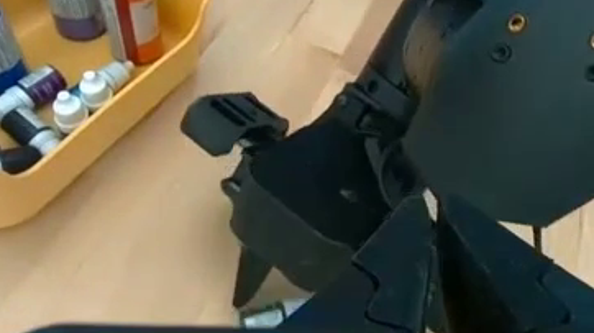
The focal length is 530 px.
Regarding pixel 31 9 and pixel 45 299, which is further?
pixel 31 9

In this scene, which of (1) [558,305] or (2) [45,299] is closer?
(1) [558,305]

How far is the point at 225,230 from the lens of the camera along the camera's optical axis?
0.333m

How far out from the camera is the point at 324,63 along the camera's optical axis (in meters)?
0.414

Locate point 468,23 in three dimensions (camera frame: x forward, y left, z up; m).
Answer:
(0.143, -0.048, 0.040)

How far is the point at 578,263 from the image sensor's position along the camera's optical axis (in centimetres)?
34.4

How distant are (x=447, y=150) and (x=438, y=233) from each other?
6.2 centimetres

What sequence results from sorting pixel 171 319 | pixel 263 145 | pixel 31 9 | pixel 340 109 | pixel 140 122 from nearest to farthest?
1. pixel 340 109
2. pixel 263 145
3. pixel 171 319
4. pixel 140 122
5. pixel 31 9

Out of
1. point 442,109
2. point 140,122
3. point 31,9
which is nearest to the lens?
point 442,109

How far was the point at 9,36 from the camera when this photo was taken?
0.339 metres

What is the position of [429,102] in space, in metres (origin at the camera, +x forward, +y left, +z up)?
(0.149, -0.038, 0.018)

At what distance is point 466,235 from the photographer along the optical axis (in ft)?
0.273

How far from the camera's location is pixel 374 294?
0.066 m

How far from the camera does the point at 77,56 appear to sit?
389mm

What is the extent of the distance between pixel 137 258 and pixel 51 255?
4.5cm

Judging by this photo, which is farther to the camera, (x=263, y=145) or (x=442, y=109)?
(x=263, y=145)

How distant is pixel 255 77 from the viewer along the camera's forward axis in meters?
0.398

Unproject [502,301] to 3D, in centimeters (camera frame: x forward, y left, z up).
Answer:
(6.4, -2.5, -1.7)

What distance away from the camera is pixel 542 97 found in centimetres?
14.4

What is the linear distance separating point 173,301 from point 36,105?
0.155m

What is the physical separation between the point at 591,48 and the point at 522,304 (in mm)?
108

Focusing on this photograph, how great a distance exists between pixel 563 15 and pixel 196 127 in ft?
0.606
